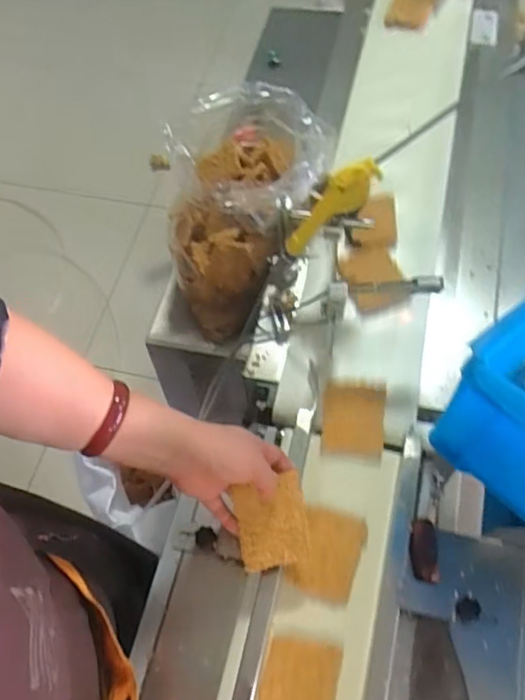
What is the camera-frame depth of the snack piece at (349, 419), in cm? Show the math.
Edges: (353, 380), (353, 457)
True span parallel to the image plane ~ 9.1 cm
Span in pixels = 457 - 380 = 77 px
Focal length ~ 580 px
Depth = focal length * true span / span in pixels = 580 * 9.1 / 77 = 68.5 cm
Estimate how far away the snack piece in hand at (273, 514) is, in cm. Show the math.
Edges: (279, 474), (295, 564)
True span parallel to the image plane ~ 9.0 cm
Span in pixels = sqrt((295 - 279)**2 + (564 - 474)**2) = 91 px
Depth = focal length * true span / span in pixels = 580 * 9.0 / 91 = 57.4 cm
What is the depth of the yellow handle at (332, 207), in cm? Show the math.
Edges: (365, 158), (300, 256)
True span parallel to the image plane ~ 13.5 cm
Span in pixels = sqrt((365 - 300)**2 + (256 - 158)**2) = 118 px
Depth = focal length * true span / span in pixels = 580 * 13.5 / 118 = 66.4 cm
